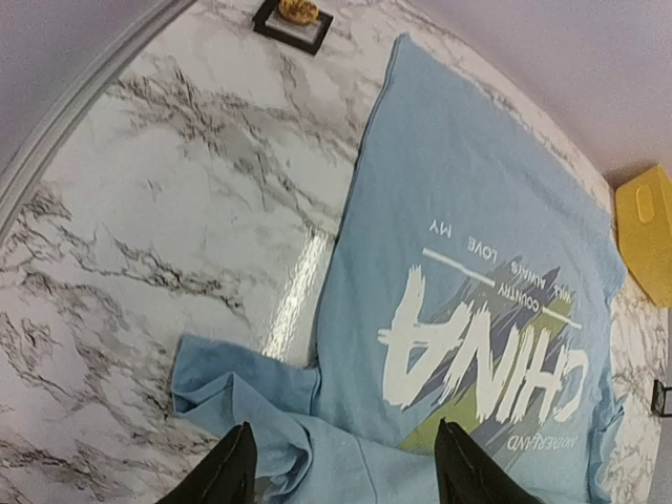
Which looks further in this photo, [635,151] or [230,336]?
[635,151]

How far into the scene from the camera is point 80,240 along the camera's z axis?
0.199 metres

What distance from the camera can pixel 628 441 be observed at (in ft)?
1.415

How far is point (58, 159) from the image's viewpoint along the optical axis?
20.1cm

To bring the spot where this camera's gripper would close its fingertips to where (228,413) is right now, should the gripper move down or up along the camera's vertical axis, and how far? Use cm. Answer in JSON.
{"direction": "down", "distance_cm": 4.1}

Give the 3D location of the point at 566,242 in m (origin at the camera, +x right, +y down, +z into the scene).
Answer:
(0.314, -0.024, 0.430)

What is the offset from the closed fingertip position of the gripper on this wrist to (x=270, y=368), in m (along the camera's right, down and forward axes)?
(-0.049, 0.020, 0.134)

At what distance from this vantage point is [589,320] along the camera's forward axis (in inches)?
16.48

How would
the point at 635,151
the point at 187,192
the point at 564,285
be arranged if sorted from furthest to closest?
the point at 635,151
the point at 564,285
the point at 187,192

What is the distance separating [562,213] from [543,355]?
0.213 meters

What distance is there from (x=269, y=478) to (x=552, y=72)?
0.641 m

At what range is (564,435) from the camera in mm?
351

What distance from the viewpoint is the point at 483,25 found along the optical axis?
43.4cm

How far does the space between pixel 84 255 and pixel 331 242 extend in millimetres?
186

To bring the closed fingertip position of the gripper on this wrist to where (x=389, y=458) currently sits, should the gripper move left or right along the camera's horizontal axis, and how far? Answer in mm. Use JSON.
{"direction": "right", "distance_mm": 35}

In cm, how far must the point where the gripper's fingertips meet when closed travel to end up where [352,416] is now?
17.0

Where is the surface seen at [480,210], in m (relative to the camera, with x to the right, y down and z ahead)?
(0.149, -0.052, 0.360)

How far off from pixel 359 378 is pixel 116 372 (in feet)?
0.575

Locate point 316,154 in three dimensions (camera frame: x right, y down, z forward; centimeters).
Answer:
(-2.2, -8.9, 29.2)

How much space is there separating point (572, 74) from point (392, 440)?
22.96 inches

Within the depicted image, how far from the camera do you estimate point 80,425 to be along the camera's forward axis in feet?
0.564

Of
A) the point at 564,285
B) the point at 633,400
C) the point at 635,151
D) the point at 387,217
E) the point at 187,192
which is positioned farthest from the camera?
the point at 635,151

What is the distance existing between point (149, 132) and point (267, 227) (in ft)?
0.400

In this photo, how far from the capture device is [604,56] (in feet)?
1.247

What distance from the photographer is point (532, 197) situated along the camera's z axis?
414mm

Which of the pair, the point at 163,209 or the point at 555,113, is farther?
the point at 555,113

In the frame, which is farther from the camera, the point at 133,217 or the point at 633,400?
the point at 633,400
